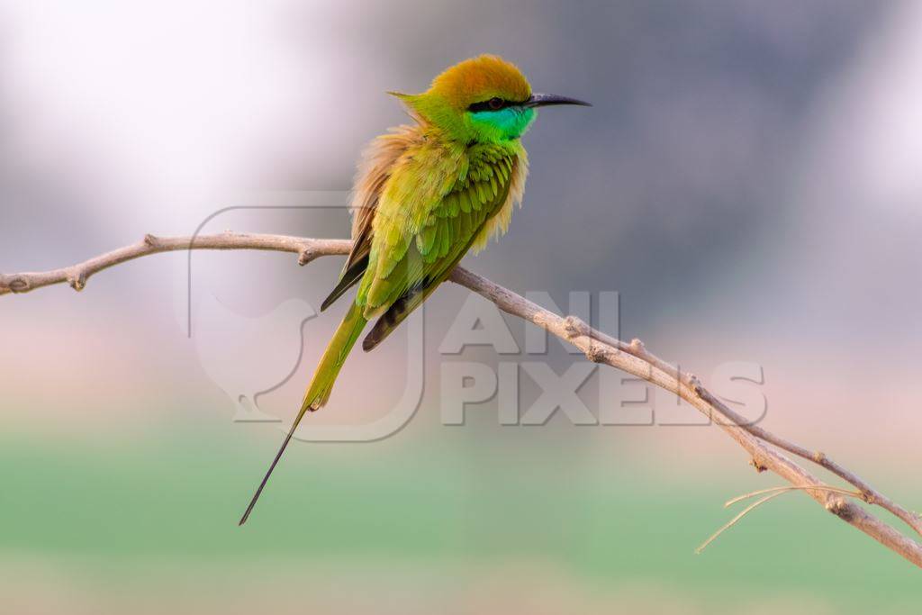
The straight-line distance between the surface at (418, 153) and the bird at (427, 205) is 2.5 cm.
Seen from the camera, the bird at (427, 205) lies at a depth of 47.9 cm.
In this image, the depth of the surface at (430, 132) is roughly 50.2 cm.
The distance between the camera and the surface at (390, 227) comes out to 47.3 cm.
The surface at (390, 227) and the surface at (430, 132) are 5.0 cm apart.
